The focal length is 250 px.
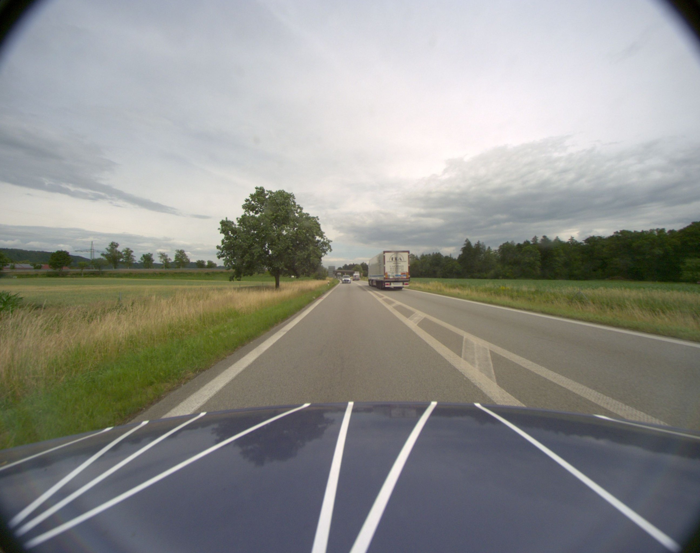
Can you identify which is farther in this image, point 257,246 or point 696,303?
point 257,246

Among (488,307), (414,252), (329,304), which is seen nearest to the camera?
(488,307)

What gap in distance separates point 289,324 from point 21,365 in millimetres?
5731

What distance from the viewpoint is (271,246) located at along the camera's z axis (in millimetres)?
25612

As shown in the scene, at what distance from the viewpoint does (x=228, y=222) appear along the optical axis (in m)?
25.2

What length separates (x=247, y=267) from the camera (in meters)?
24.3

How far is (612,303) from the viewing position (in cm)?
1258

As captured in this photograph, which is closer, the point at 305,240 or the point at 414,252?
the point at 414,252

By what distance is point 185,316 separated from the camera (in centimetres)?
915

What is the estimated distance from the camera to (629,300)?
40.5ft

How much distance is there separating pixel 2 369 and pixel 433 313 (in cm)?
1096

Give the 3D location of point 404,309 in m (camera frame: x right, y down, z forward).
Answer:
(2.50, 1.43, 11.60)

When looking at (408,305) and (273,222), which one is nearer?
(408,305)

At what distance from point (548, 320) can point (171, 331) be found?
12.2m

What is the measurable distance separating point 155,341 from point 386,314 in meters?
7.64

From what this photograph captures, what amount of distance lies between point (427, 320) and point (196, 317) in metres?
8.01

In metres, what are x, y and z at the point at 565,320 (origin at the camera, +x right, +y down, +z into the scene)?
(7.22, 1.40, 8.28)

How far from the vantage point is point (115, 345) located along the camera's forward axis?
18.5ft

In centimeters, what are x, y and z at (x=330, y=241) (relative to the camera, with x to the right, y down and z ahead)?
(-250, -458, 3011)

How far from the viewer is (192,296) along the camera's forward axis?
16.0 meters

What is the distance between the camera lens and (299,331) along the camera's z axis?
24.9ft

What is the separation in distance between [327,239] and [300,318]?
21.0m

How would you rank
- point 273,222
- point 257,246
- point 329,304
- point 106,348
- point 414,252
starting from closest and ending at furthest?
point 106,348 → point 329,304 → point 414,252 → point 257,246 → point 273,222
